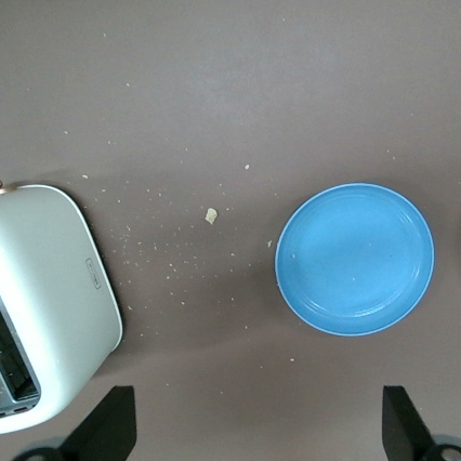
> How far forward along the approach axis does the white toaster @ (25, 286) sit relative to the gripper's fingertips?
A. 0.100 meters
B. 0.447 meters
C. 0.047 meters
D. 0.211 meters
D
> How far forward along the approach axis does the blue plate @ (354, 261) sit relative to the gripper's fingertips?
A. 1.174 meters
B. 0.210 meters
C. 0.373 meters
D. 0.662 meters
C
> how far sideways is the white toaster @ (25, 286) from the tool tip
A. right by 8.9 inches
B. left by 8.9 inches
B
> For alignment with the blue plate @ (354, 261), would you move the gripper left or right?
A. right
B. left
A
